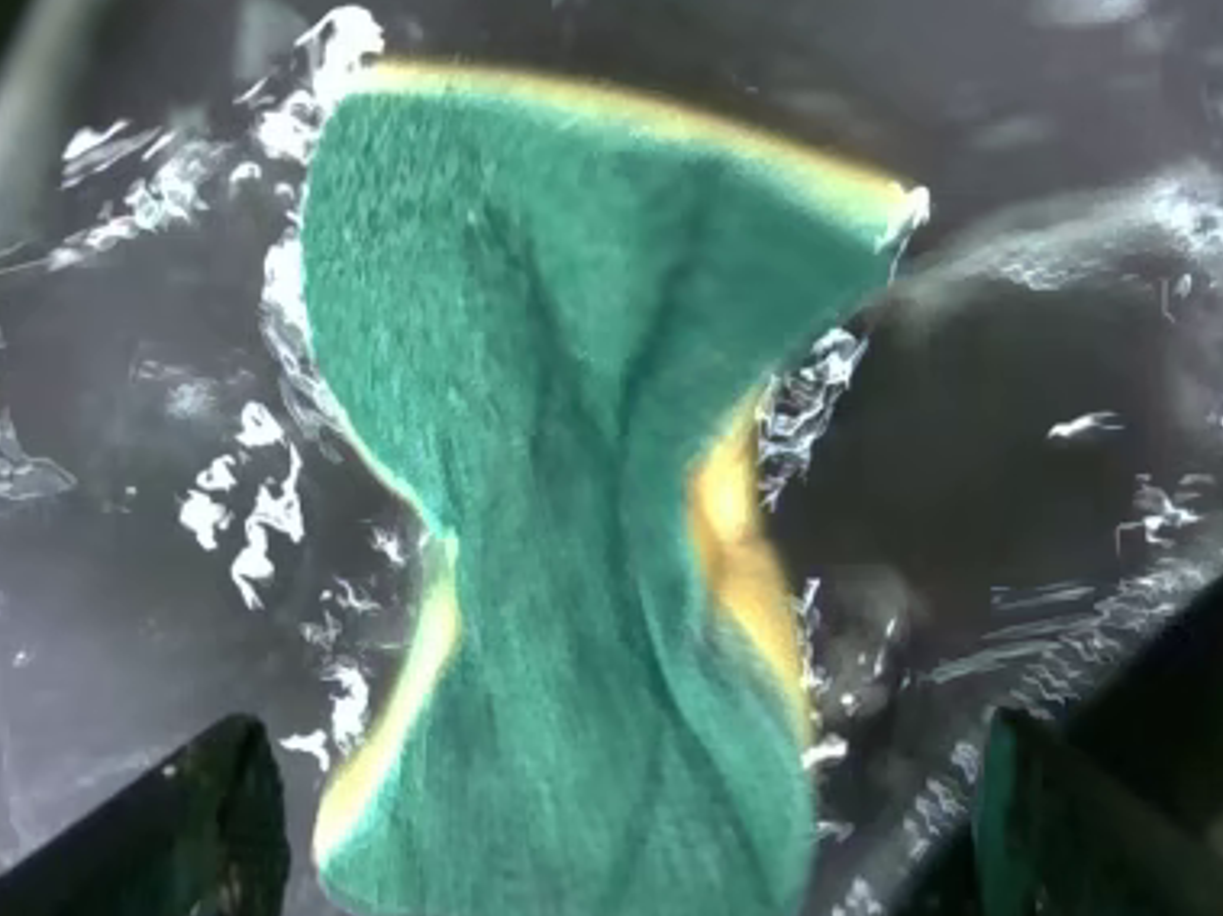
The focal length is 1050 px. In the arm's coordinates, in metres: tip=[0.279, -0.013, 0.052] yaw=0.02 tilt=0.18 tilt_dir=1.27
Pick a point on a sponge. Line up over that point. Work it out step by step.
Sponge: pixel (566, 462)
Going straight down, the gripper lands at: (610, 605)
Gap right in the picture ≈ -0.006 m
Gap up in the picture ≈ 0.019 m
Picture right, in the arm's axes = (cos(yaw), sin(yaw)) = (cos(0.02), sin(0.02)) = (1.000, 0.020)
Picture up, in the arm's axes = (-sin(yaw), cos(yaw)) = (-0.020, 1.000)
Move = gap right · picture right + gap up · picture up = -0.006 · (1.000, 0.020) + 0.019 · (-0.020, 1.000) = (-0.006, 0.019) m
Target = tip + move = (0.279, -0.013) + (-0.006, 0.019) = (0.273, 0.006) m
Length of the move = √((-0.006)² + 0.019²) = 0.01992 m
Lined up to begin with (within 0.02 m)? 0.01992 < 0.02, so yes
